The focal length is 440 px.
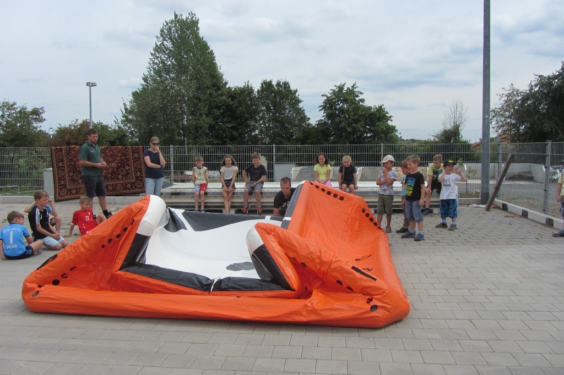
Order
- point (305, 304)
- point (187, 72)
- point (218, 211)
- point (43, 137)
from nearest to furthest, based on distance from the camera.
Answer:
point (305, 304) < point (218, 211) < point (43, 137) < point (187, 72)

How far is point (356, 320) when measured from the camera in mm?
3807

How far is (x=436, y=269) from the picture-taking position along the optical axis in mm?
5707

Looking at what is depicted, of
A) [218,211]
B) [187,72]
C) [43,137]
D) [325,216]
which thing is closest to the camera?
[325,216]

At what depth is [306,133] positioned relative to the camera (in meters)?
35.4

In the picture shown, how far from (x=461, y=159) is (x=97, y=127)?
29.5 m

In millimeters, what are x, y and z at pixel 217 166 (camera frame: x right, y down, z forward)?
(-1915, -617, 13109)

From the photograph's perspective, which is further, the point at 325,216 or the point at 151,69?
the point at 151,69

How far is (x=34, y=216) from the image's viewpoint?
6.89 meters

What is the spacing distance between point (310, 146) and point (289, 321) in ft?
30.8

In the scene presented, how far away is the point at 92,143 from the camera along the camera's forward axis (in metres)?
8.17

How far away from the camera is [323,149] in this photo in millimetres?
12789

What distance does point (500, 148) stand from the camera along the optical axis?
461 inches

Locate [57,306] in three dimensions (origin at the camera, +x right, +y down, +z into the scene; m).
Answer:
(-2.18, 1.15, 4.25)

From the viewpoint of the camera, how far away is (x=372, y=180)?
1320cm

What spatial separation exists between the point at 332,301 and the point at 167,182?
9.94 meters

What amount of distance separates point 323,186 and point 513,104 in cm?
2694

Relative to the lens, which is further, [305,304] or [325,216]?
[325,216]

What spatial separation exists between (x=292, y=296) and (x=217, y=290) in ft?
2.40

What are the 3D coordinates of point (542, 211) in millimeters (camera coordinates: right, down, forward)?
(5623, 517, 9469)

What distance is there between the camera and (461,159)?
41.2ft

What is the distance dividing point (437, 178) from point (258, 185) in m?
4.26

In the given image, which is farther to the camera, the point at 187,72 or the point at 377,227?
the point at 187,72
